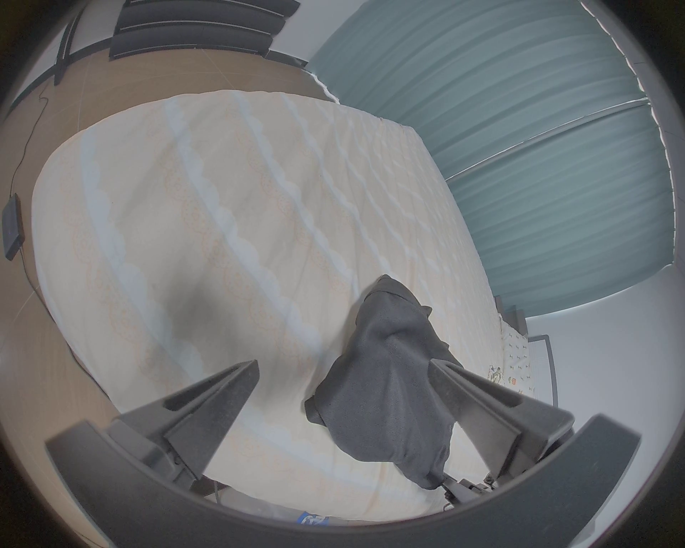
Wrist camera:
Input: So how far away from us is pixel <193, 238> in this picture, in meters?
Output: 0.104 m
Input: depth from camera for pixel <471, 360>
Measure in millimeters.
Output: 454 mm
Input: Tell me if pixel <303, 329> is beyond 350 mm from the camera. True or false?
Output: false
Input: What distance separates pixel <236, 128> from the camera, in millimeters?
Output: 134 mm
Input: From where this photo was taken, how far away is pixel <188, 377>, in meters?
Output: 0.085 m
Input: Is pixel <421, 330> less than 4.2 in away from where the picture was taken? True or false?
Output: false
